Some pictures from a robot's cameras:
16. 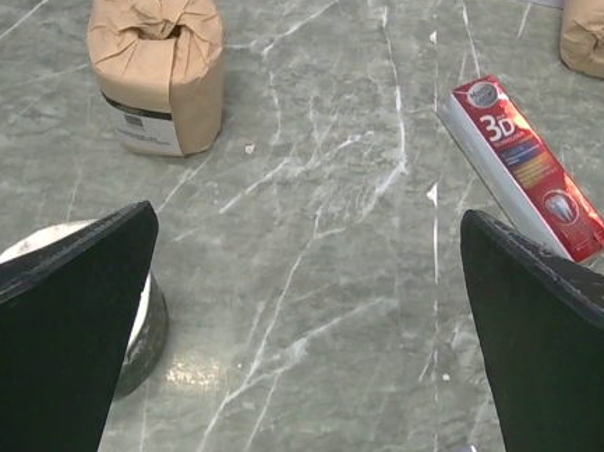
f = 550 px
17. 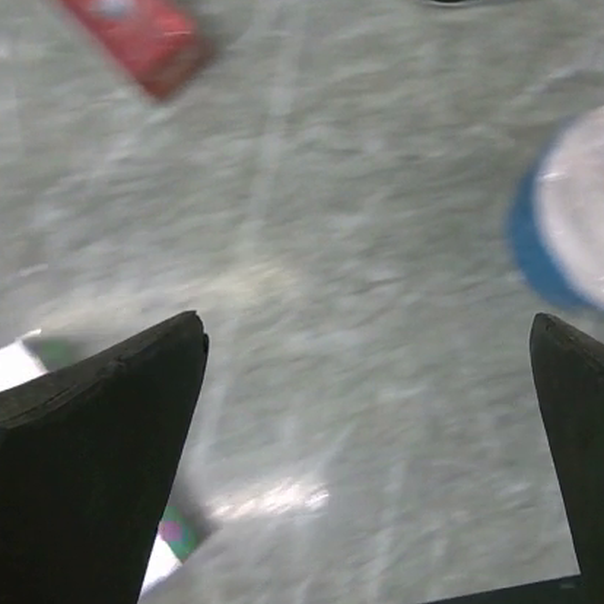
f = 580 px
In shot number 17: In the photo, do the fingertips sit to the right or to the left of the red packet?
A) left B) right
B
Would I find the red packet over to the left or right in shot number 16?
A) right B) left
A
